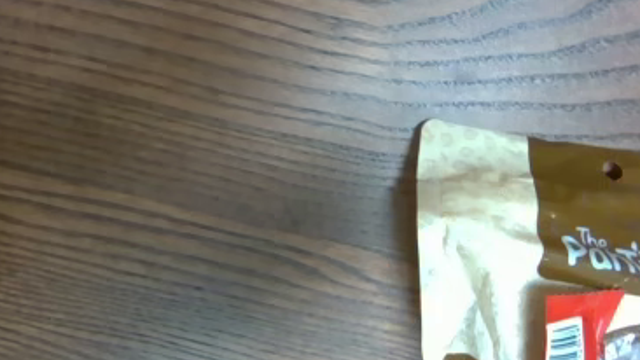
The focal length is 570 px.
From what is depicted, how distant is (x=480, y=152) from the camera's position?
0.781 feet

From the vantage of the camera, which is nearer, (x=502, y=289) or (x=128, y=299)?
(x=502, y=289)

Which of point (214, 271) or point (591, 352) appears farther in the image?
point (214, 271)

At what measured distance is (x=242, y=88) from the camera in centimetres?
23.4

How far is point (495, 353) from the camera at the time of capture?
224mm

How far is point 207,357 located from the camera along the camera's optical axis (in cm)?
24.9

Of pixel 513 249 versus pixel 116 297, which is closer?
pixel 513 249

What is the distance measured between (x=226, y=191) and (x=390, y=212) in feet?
0.230

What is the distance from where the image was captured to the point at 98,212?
0.237 meters

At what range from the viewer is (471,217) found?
217 mm

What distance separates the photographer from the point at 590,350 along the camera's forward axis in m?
0.210

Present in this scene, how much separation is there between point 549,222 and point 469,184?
0.107 ft

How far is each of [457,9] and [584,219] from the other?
0.314ft

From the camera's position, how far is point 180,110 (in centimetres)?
23.4

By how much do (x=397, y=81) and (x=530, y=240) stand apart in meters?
0.081

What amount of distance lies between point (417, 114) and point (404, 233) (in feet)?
0.164

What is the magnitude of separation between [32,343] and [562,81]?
0.255 m

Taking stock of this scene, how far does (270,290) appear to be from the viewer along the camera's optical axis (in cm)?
24.6

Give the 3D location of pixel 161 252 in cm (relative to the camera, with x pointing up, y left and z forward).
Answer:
(-3.2, 6.9, 24.1)

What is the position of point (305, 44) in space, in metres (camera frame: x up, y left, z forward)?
(0.054, 0.006, 0.233)

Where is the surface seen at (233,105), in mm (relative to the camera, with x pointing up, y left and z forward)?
(30, 36, 235)
